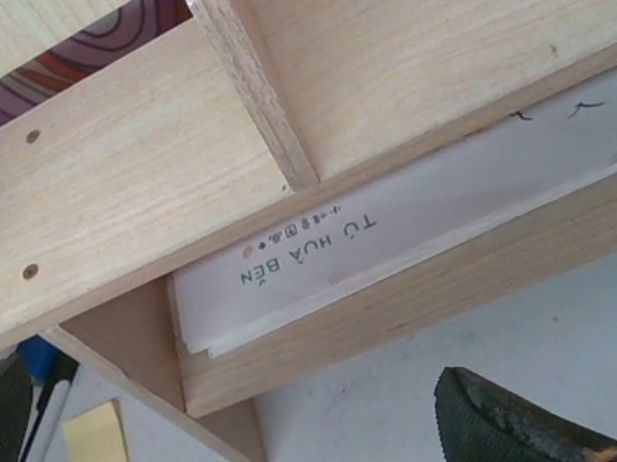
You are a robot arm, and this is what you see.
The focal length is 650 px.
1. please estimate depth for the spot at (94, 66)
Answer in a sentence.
The spot at (94, 66) sits about 28.6 inches away.
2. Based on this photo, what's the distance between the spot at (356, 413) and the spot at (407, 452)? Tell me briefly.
Straight line: 1.8 inches.
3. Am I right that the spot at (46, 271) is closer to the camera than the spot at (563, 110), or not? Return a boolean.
true
